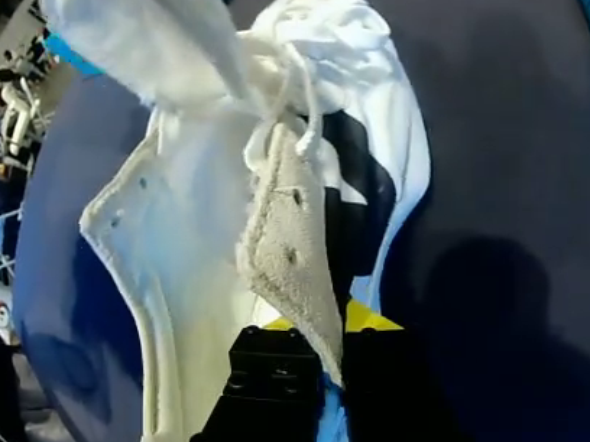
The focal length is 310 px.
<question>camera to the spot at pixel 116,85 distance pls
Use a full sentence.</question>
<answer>The range from the camera to the spot at pixel 116,85 is 39.2 centimeters.</answer>
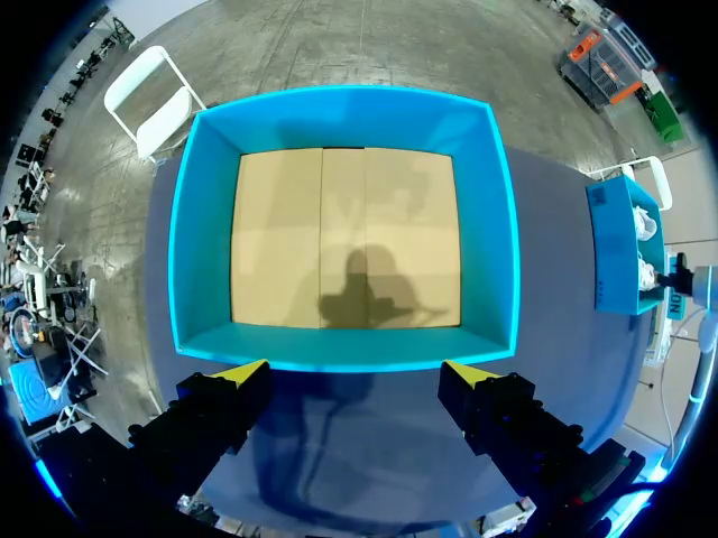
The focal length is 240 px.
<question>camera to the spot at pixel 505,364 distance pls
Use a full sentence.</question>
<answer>The range from the camera to the spot at pixel 505,364 is 34.4 centimeters.</answer>
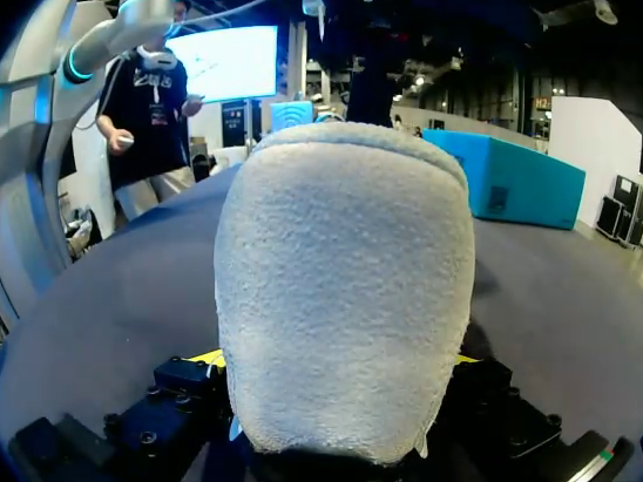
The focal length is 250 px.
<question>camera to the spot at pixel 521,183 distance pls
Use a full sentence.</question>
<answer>The range from the camera to the spot at pixel 521,183 is 31.5 centimeters.</answer>
